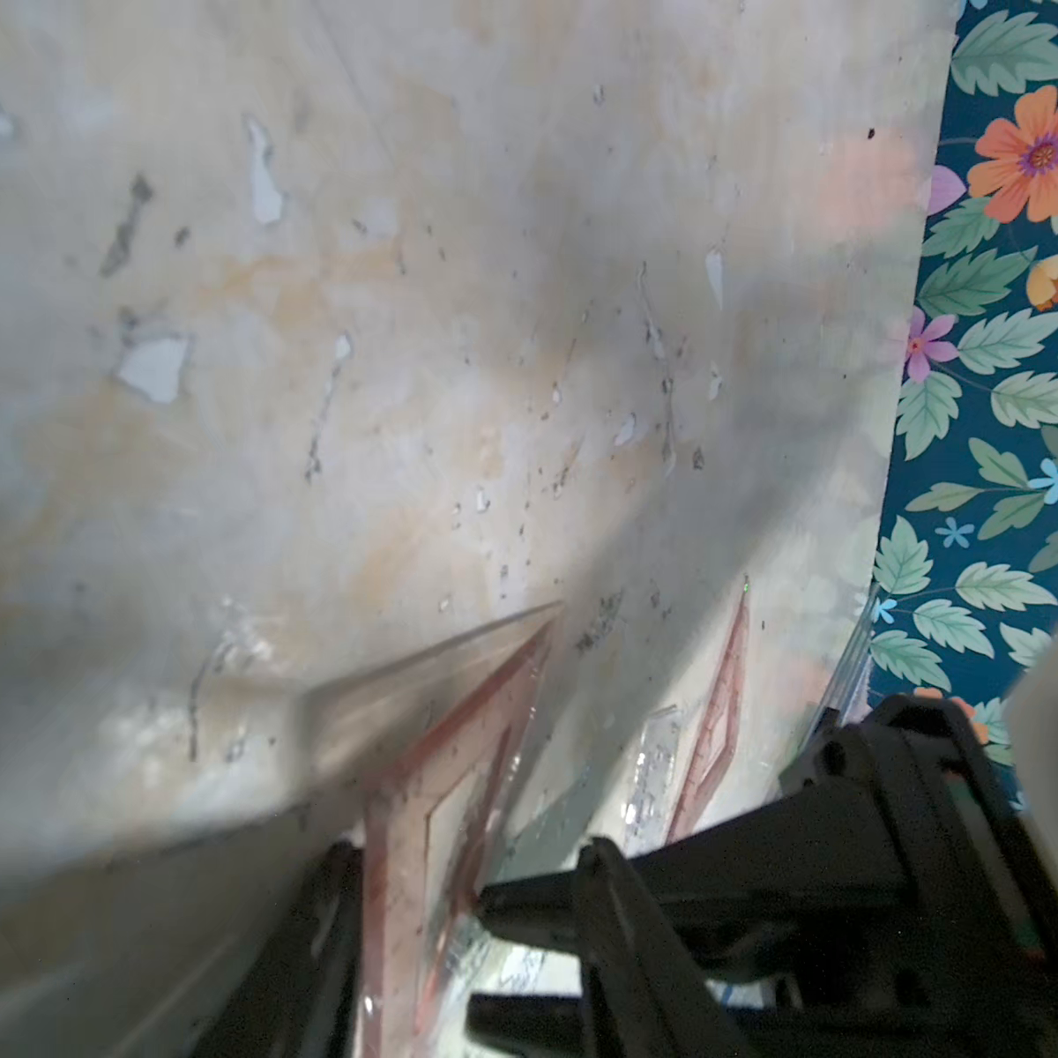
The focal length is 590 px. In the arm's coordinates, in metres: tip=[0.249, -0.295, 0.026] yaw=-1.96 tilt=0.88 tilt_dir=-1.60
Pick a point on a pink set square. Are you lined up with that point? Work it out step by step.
Pink set square: pixel (439, 778)
Where the gripper would land if lowered vertically: (478, 866)
Offset right in the image ≈ 0.008 m (as if seen from straight overhead; perspective puts the point's pixel left of the landing spot)
Offset up in the image ≈ 0.004 m
Image right, in the arm's axes = (cos(yaw), sin(yaw)) = (cos(-1.96), sin(-1.96)) = (-0.379, -0.925)
Image up, in the arm's axes = (-sin(yaw), cos(yaw)) = (0.925, -0.379)
Move = offset right · image right + offset up · image up = 0.008 · (-0.379, -0.925) + 0.004 · (0.925, -0.379) = (0.001, -0.009) m
New position = tip + move = (0.249, -0.295) + (0.001, -0.009) = (0.250, -0.304) m
Distance to move = √(0.001² + (-0.009)²) = 0.009 m
Lined up (within 0.02 m)? 0.009 < 0.02, so yes
